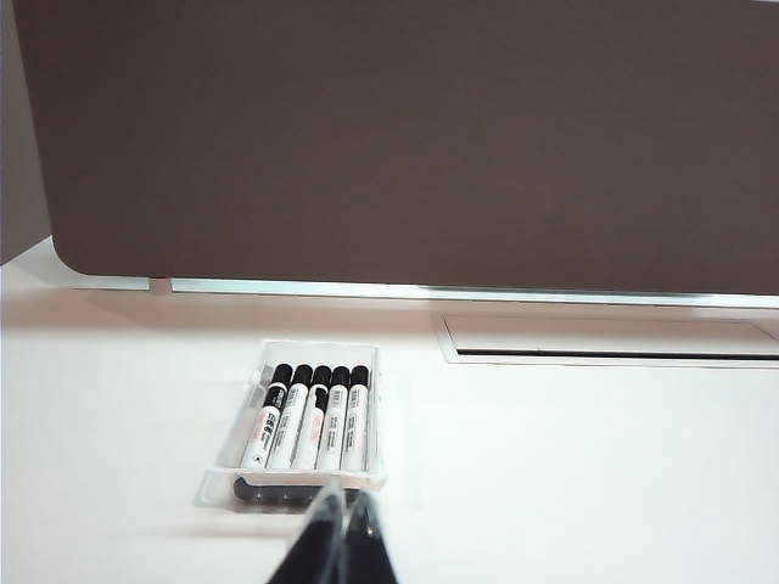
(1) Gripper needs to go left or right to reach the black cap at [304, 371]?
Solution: My answer: left.
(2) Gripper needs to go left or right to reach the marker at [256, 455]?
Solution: My answer: left.
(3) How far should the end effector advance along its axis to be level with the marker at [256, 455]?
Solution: The marker at [256, 455]: 0.196 metres.
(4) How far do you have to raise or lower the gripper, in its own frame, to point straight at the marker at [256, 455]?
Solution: The gripper's vertical error to the marker at [256, 455], expressed in its own frame, is 0.185 metres down.
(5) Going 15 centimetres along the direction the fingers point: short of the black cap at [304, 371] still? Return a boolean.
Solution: True
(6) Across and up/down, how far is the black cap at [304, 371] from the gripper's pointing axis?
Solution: You'd move 0.072 metres to the left and 0.197 metres down.
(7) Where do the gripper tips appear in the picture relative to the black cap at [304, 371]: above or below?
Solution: In the picture, the gripper tips are below the black cap at [304, 371].
